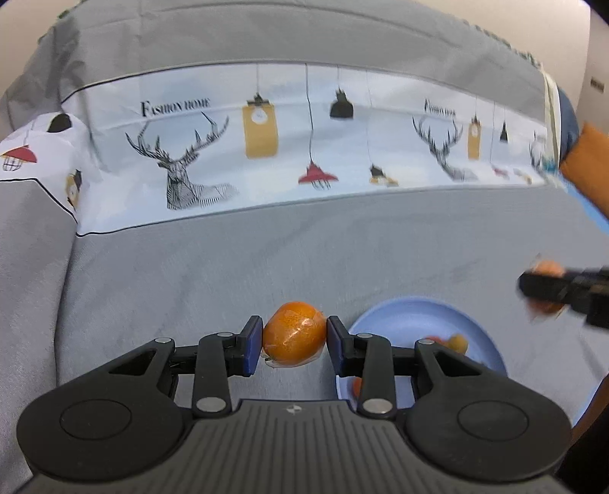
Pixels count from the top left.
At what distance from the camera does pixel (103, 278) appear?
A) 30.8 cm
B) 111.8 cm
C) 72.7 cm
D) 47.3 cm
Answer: A
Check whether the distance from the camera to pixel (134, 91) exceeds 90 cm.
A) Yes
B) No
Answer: B
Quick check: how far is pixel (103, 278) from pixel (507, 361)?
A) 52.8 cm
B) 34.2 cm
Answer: A
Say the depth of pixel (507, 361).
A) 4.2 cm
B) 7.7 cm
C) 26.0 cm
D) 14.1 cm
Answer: C
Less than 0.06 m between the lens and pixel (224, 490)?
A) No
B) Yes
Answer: B
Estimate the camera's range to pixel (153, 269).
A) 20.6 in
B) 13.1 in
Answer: B
